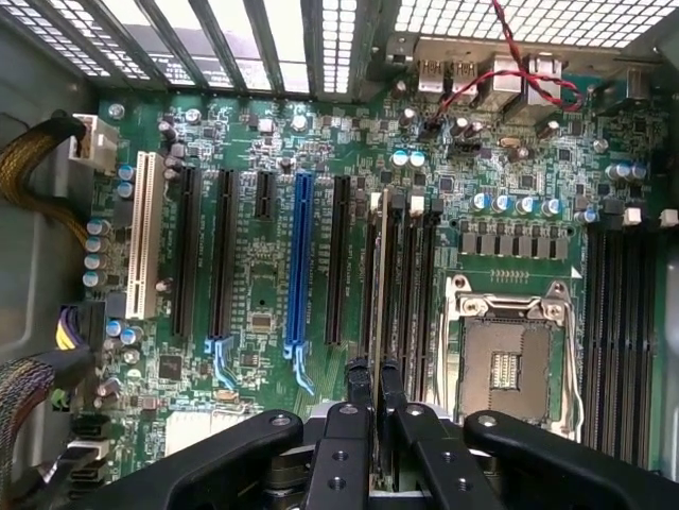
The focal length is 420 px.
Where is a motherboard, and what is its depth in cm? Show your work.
Position in the image: (277, 241)
Opposite edges: (87, 288), (587, 265)
Span in pixels = sqrt((587 - 87)**2 + (288 - 265)**2) = 501 px
Actual span ~ 27.5 cm
Distance = focal length * actual span / span in pixels = 420 * 27.5 / 501 = 23.1 cm
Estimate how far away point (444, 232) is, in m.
0.231
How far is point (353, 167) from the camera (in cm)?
23.0
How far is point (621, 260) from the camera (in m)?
0.232
